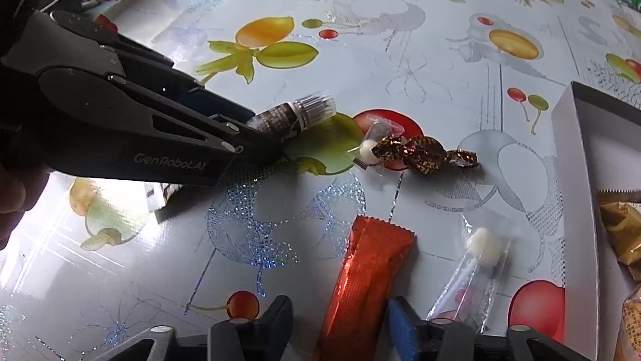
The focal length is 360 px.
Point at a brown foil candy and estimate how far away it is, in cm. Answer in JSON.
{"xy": [424, 153], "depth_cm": 20.6}
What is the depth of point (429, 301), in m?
0.176
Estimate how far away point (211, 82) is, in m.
0.262
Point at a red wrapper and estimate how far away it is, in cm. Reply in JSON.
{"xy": [378, 245], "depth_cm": 18.2}
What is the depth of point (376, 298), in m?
0.161
